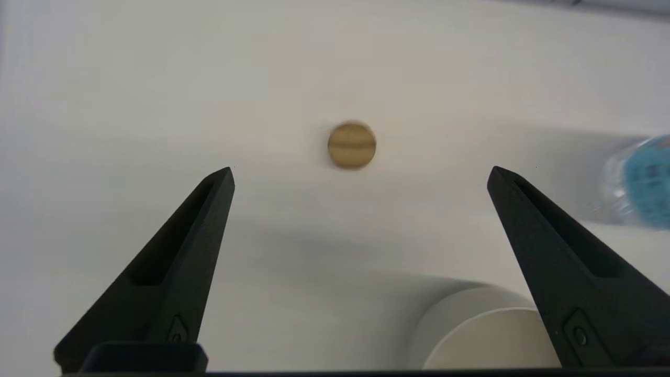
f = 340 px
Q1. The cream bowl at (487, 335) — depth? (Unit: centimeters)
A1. ~24.8 cm.

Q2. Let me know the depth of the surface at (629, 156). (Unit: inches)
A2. ~8.4 in.

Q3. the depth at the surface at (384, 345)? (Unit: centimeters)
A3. ~26.3 cm.

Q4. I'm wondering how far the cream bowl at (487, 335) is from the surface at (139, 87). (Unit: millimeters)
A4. ~324 mm.

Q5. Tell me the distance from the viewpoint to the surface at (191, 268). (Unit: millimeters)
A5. ~84 mm.

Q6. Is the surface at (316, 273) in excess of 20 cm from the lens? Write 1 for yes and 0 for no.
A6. 1

